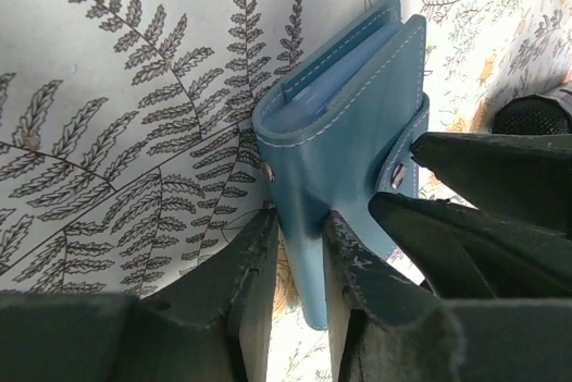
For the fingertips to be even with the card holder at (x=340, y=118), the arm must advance 0.010 meters.
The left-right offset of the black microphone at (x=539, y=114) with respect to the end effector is 0.148 meters right.
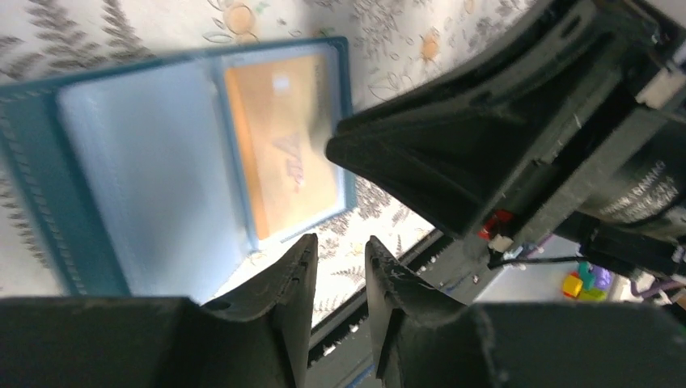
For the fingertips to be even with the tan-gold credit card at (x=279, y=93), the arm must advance 0.063 meters.
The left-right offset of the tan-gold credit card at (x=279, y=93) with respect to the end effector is 0.029 meters left.
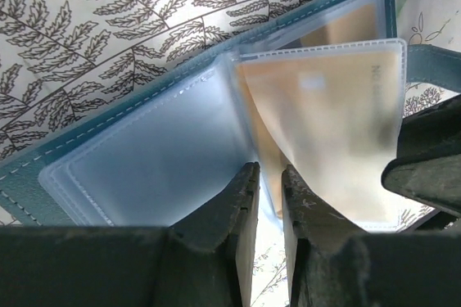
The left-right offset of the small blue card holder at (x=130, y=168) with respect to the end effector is 0.045 meters left.
